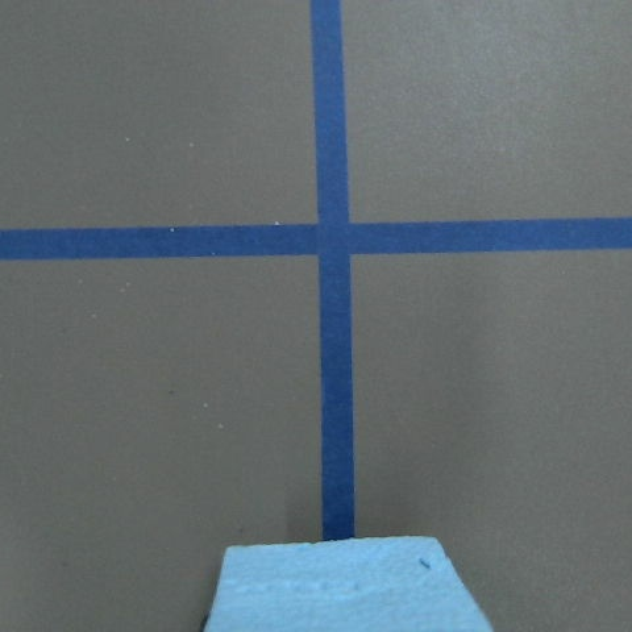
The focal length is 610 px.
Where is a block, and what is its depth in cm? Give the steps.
Position in the image: (361, 585)
Edges: (219, 584), (462, 584)
Size in pixels = 462 − 219 = 243 px
Physical size ≈ 5.8 cm
Distance = focal length × physical size / size in pixels = 610 × 5.8 / 243 = 14.6 cm
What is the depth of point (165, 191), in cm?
19.6
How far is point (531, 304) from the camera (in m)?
0.19
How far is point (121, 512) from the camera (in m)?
0.19
